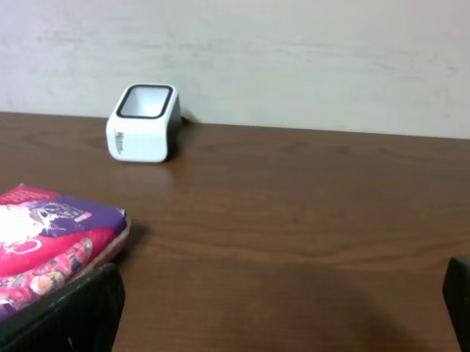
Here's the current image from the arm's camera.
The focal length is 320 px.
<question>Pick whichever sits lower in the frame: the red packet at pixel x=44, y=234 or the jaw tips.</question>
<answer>the jaw tips</answer>
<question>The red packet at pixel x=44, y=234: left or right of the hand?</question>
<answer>left</answer>
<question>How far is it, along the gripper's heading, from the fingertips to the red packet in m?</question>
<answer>0.144</answer>
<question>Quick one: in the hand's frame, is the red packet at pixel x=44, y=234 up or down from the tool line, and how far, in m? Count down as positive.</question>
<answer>0.082</answer>
